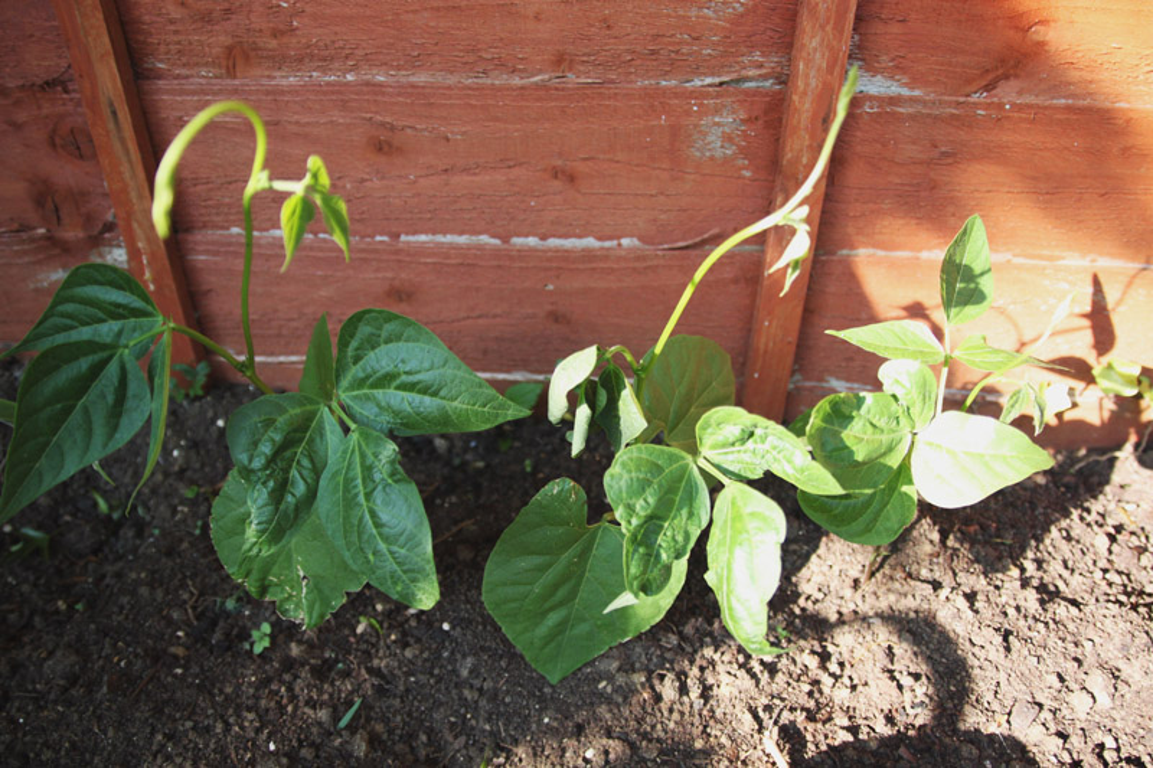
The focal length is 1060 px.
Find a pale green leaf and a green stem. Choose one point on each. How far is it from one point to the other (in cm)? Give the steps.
Pale green leaf: pixel (565, 584), depth ≈ 85.3 cm
Green stem: pixel (767, 219), depth ≈ 72.3 cm
Gap across the image ≈ 30.5 cm
Depth gap = 85.3 - 72.3 = 13.0 cm
Total distance = √(gap across the image² + depth gap²) = √(30.5² + 13.0²) = 33.2 cm
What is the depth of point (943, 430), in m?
0.821
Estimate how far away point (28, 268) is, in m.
1.031
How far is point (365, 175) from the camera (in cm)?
94.6
